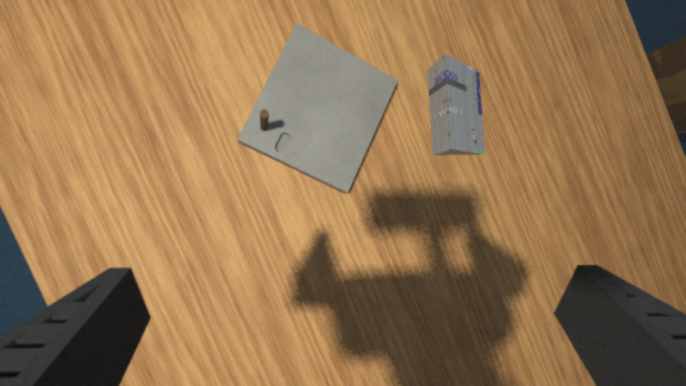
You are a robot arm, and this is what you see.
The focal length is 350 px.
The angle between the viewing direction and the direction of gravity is 13°.
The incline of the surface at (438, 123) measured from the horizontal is 90°.
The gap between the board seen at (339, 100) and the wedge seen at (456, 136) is 4 cm.
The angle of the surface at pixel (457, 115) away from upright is 59°.
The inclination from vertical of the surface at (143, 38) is 90°.
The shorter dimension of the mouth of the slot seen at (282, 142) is 1 cm.
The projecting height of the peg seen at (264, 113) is 4 cm.
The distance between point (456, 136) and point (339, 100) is 12 cm.
